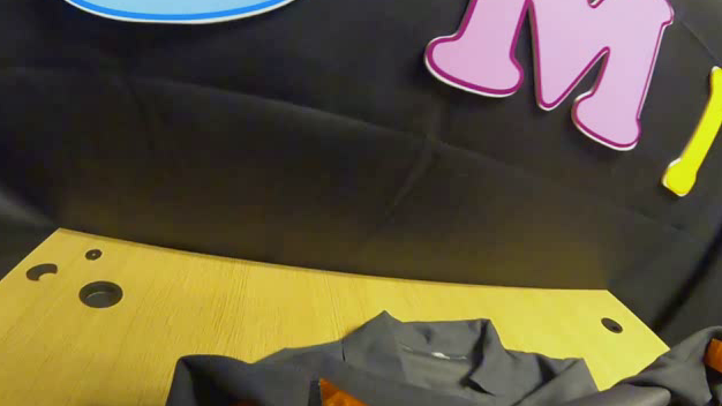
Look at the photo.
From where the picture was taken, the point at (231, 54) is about 307 millimeters away.
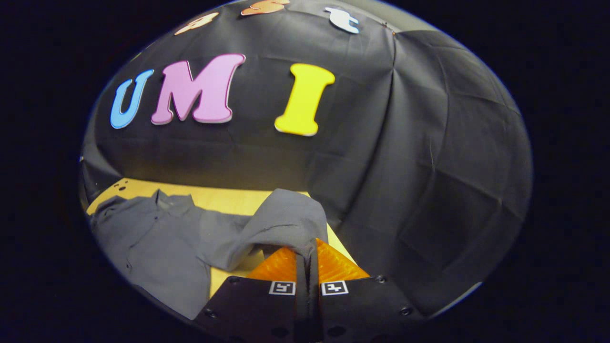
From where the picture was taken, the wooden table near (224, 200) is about 510 millimeters away.
